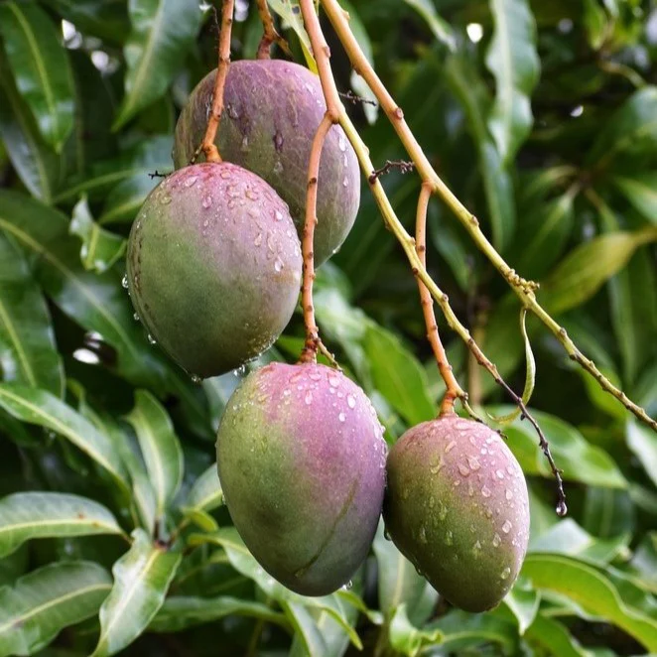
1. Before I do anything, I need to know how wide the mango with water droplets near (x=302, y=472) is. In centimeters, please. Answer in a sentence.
The span of the mango with water droplets near (x=302, y=472) from edge to edge is 7.2 cm.
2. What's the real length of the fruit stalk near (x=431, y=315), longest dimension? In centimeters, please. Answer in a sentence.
Measured end to end, the fruit stalk near (x=431, y=315) is approximately 10.9 cm.
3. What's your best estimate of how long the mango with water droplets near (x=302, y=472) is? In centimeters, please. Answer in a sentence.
In real life, the mango with water droplets near (x=302, y=472) is about 10.3 cm long.
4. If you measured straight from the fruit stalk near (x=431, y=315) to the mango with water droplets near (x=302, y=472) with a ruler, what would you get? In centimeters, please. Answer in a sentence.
The straight-line distance between the fruit stalk near (x=431, y=315) and the mango with water droplets near (x=302, y=472) is 10.5 cm.
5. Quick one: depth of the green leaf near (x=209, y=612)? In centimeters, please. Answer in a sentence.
The picture puts the green leaf near (x=209, y=612) at a depth of 104.1 cm.
